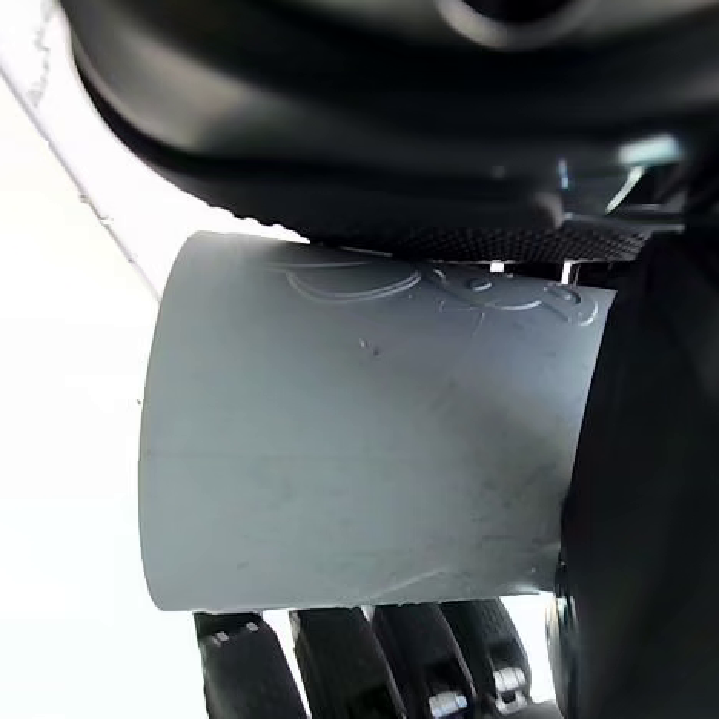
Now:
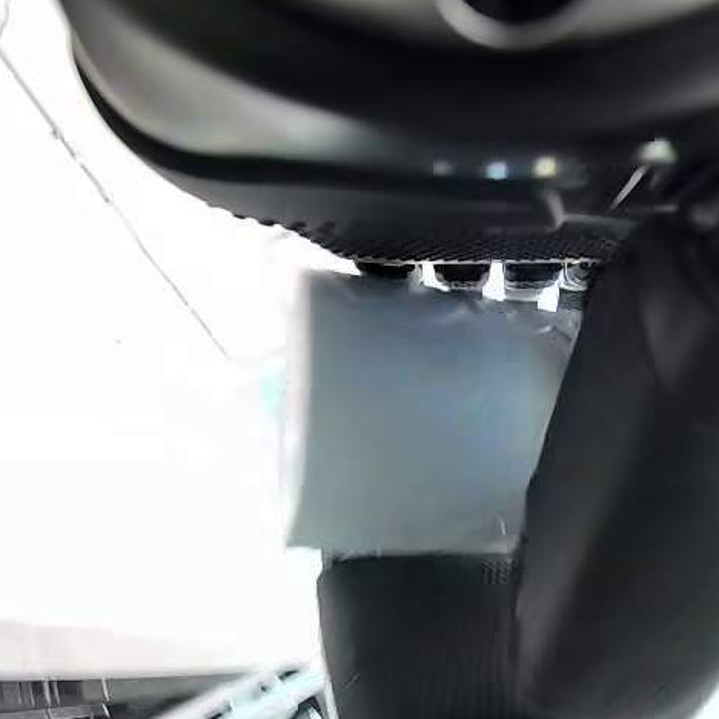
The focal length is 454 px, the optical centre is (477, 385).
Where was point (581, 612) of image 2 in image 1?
on the gripper
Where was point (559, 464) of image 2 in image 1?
moved
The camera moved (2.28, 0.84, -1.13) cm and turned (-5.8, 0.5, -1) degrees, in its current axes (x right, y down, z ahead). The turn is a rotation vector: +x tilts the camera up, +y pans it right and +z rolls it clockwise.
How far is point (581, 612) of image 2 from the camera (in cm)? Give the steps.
Same point in image 1: it moves with the camera, so can't triangulate
Estimated depth ≈ 6.2 cm
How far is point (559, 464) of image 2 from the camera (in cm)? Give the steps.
Same point in image 1: it moved, so can't triangulate
Estimated depth ≈ 6.6 cm
